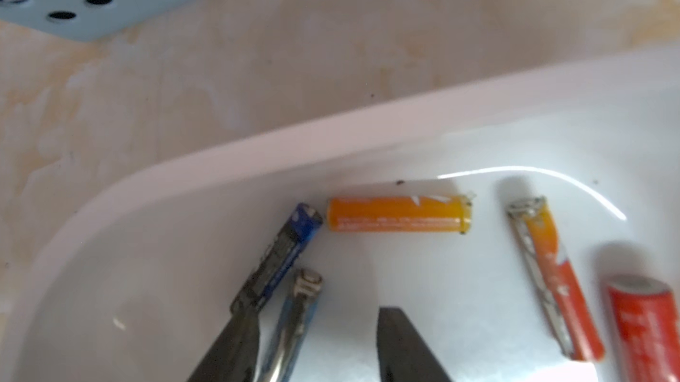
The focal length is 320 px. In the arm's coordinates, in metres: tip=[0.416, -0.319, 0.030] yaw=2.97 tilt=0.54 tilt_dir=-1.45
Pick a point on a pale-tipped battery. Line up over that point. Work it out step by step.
Pale-tipped battery: at (296, 315)
Spot straight below the gripper: (324, 302)
Offset right in the image ≈ -0.009 m
Offset up in the image ≈ -0.003 m
Image right, in the arm's axes = (cos(yaw), sin(yaw)) = (cos(2.97), sin(2.97)) = (-0.985, 0.171)
Image up, in the arm's axes = (-sin(yaw), cos(yaw)) = (-0.171, -0.985)
Move = offset right × image right + offset up × image up = -0.009 × (-0.985, 0.171) + (-0.003) × (-0.171, -0.985) = (0.009, 0.001) m
Goal = tip + move = (0.416, -0.319) + (0.009, 0.001) = (0.425, -0.318) m
Distance to move = √(0.009² + 0.001²) = 0.009 m
Lined up to begin with (within 0.02 m)? 0.009 < 0.02, so yes
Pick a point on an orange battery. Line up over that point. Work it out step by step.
Orange battery: at (423, 213)
Spot straight below the gripper: (324, 302)
Offset right in the image ≈ 0.032 m
Offset up in the image ≈ 0.031 m
Image right, in the arm's axes = (cos(yaw), sin(yaw)) = (cos(2.97), sin(2.97)) = (-0.985, 0.171)
Image up, in the arm's axes = (-sin(yaw), cos(yaw)) = (-0.171, -0.985)
Move = offset right × image right + offset up × image up = 0.032 × (-0.985, 0.171) + 0.031 × (-0.171, -0.985) = (-0.037, -0.025) m
Goal = tip + move = (0.416, -0.319) + (-0.037, -0.025) = (0.379, -0.344) m
Distance to move = √((-0.037)² + (-0.025)²) = 0.045 m
Lined up to begin with (within 0.02 m)? 0.045 ≥ 0.02, so no
